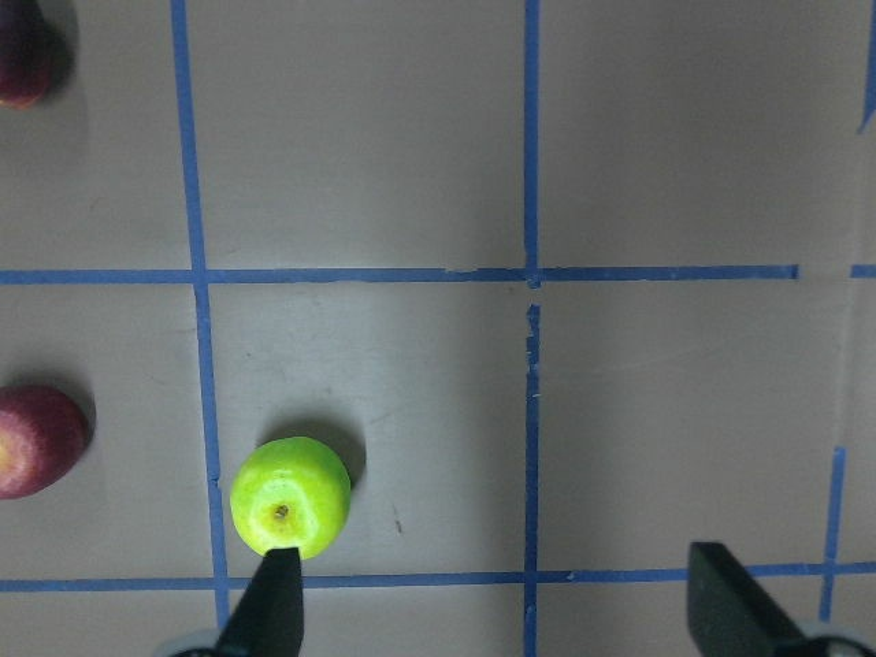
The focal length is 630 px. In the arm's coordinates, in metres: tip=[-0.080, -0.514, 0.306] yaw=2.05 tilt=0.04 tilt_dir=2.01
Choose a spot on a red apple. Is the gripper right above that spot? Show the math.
Red apple: pixel (44, 427)
Where the gripper would land: (445, 360)
Gap right in the picture ≈ -0.273 m
Gap up in the picture ≈ -0.033 m
Picture right, in the arm's axes = (cos(yaw), sin(yaw)) = (cos(2.05), sin(2.05)) = (-0.461, 0.887)
Picture up, in the arm's axes = (-sin(yaw), cos(yaw)) = (-0.887, -0.461)
Move = gap right × picture right + gap up × picture up = -0.273 × (-0.461, 0.887) + (-0.033) × (-0.887, -0.461) = (0.155, -0.227) m
Goal = tip + move = (-0.080, -0.514) + (0.155, -0.227) = (0.075, -0.741) m
Distance to move = √(0.155² + (-0.227)²) = 0.275 m
Lined up (within 0.02 m)? 0.275 ≥ 0.02, so no
